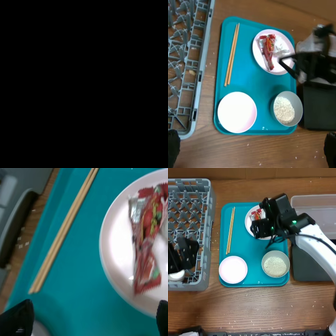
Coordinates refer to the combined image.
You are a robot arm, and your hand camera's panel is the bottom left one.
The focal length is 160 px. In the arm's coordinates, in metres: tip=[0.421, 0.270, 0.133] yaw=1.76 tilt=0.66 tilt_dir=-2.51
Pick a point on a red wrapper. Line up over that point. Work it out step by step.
Red wrapper: pixel (148, 235)
Going straight down, the gripper lands at: (123, 291)
Gap right in the picture ≈ 0.032 m
Gap up in the picture ≈ 0.066 m
Picture right, in the arm's axes = (cos(yaw), sin(yaw)) = (cos(1.76), sin(1.76)) = (-0.188, 0.982)
Picture up, in the arm's axes = (-sin(yaw), cos(yaw)) = (-0.982, -0.188)
Move = gap right · picture right + gap up · picture up = 0.032 · (-0.188, 0.982) + 0.066 · (-0.982, -0.188) = (-0.071, 0.019) m
Target = tip + move = (0.421, 0.270) + (-0.071, 0.019) = (0.350, 0.289) m
Length of the move = √((-0.071)² + 0.019²) = 0.073 m
Already lined up (within 0.02 m)? 0.073 ≥ 0.02, so no
